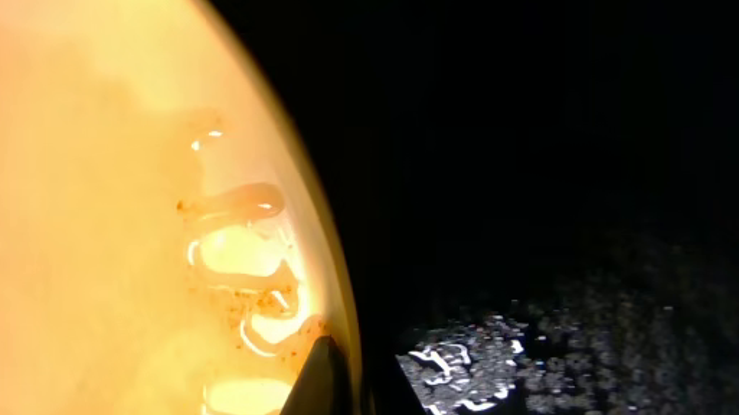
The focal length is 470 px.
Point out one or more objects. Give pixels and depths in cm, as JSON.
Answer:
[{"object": "yellow plate", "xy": [55, 202], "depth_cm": 10.6}]

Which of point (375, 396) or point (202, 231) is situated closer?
point (375, 396)

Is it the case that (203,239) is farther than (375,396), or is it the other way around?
(203,239)

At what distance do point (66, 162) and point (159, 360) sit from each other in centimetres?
5.3

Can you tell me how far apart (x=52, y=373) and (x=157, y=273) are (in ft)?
0.161

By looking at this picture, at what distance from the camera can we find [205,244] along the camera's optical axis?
0.103 metres

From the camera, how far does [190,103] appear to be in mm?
95

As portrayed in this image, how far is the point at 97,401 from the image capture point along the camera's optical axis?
0.121m

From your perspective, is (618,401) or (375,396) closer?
(375,396)

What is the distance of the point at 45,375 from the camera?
0.121 m

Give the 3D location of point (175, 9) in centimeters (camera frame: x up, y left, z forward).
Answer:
(4.0, 3.9, 9.0)

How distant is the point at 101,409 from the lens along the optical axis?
0.121 m

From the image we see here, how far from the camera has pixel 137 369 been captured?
0.377 ft

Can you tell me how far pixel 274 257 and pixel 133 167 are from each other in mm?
38

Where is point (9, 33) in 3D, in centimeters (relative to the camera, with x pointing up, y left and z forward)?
(3.8, 7.9, 9.6)

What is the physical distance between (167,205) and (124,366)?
4.7 centimetres

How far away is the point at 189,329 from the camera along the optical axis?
4.27 inches

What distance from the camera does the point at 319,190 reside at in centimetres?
9.4
